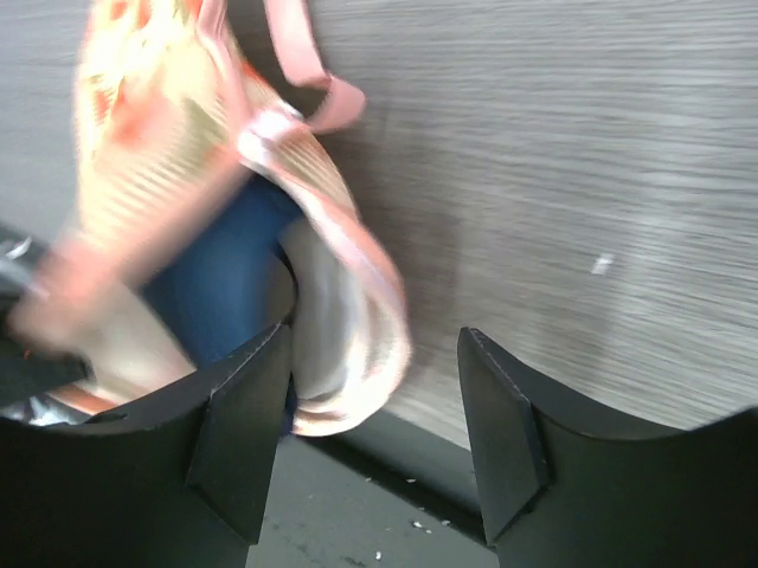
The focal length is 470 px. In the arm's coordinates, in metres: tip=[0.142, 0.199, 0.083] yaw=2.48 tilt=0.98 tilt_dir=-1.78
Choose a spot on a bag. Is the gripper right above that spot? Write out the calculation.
Bag: at (174, 115)
Going straight down, the gripper lands at: (461, 320)
Offset right in the picture ≈ -0.063 m
Offset up in the picture ≈ 0.074 m
Picture right, in the arm's axes = (cos(yaw), sin(yaw)) = (cos(2.48), sin(2.48)) = (-0.789, 0.614)
Picture up, in the arm's axes = (-sin(yaw), cos(yaw)) = (-0.614, -0.789)
Move = offset right × picture right + offset up × picture up = -0.063 × (-0.789, 0.614) + 0.074 × (-0.614, -0.789) = (0.004, -0.097) m
Target = tip + move = (0.142, 0.199) + (0.004, -0.097) = (0.146, 0.102) m
Length of the move = √(0.004² + (-0.097)²) = 0.097 m
Lined up (within 0.02 m)? 0.097 ≥ 0.02, so no
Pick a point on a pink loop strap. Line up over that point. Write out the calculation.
Pink loop strap: at (344, 105)
Going straight down, the gripper lands at: (461, 320)
Offset right in the picture ≈ -0.065 m
Offset up in the picture ≈ 0.106 m
Picture right, in the arm's axes = (cos(yaw), sin(yaw)) = (cos(2.48), sin(2.48)) = (-0.789, 0.614)
Picture up, in the arm's axes = (-sin(yaw), cos(yaw)) = (-0.614, -0.789)
Move = offset right × picture right + offset up × picture up = -0.065 × (-0.789, 0.614) + 0.106 × (-0.614, -0.789) = (-0.014, -0.124) m
Target = tip + move = (0.142, 0.199) + (-0.014, -0.124) = (0.128, 0.075) m
Length of the move = √((-0.014)² + (-0.124)²) = 0.125 m
Lined up to begin with (within 0.02 m)? 0.125 ≥ 0.02, so no
